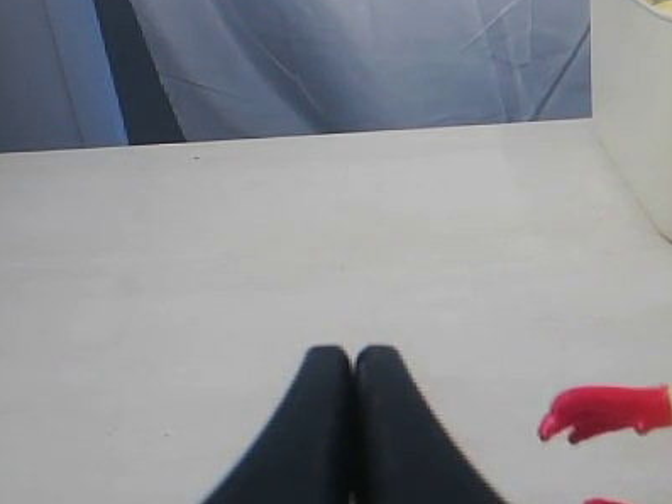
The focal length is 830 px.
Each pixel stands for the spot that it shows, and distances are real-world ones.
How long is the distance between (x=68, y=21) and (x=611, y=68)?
71.4cm

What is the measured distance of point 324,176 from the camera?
65.2 centimetres

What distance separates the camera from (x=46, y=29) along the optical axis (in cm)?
105.5

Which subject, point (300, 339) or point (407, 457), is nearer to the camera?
point (407, 457)

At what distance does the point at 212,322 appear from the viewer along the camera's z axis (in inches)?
19.84

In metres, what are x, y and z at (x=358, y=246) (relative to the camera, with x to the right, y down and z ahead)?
(0.015, -0.004, 0.559)

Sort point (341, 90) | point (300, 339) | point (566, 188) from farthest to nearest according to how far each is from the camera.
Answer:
1. point (341, 90)
2. point (566, 188)
3. point (300, 339)

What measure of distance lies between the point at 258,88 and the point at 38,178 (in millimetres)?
327

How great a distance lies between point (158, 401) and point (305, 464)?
37.9 cm

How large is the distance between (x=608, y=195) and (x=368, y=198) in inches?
6.72

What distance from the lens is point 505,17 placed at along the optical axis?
0.82m

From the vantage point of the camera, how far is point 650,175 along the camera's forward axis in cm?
52.2

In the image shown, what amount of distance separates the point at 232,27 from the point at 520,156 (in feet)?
1.34

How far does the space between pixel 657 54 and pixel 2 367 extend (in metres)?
0.41

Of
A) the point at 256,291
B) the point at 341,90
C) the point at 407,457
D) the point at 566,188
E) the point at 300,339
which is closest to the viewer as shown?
the point at 407,457

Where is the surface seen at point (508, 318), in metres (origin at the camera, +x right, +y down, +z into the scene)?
(0.098, 0.038, 0.477)

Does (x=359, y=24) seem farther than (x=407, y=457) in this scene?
Yes

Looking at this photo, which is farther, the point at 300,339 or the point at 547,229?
the point at 547,229

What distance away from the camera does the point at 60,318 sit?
0.52m

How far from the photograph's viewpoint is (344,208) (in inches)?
23.86

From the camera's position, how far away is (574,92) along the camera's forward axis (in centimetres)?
85.4

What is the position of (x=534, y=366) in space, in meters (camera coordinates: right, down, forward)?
(0.103, 0.059, 0.441)

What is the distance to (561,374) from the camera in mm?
434
